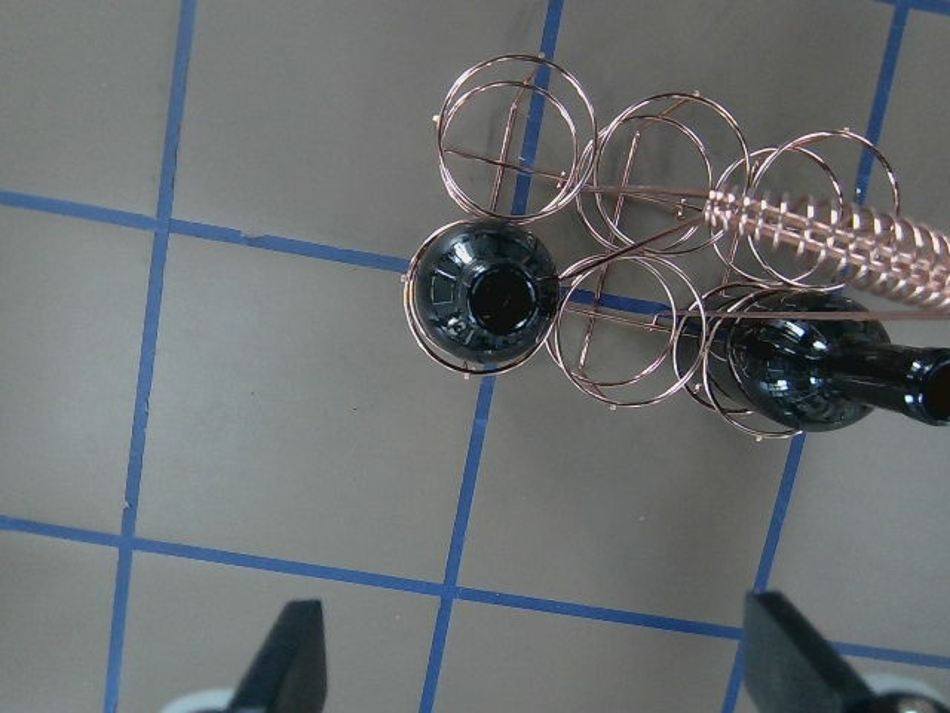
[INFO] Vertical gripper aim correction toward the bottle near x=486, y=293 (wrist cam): Up
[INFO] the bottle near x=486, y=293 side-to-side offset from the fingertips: 1cm to the left
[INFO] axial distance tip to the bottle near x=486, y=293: 9cm
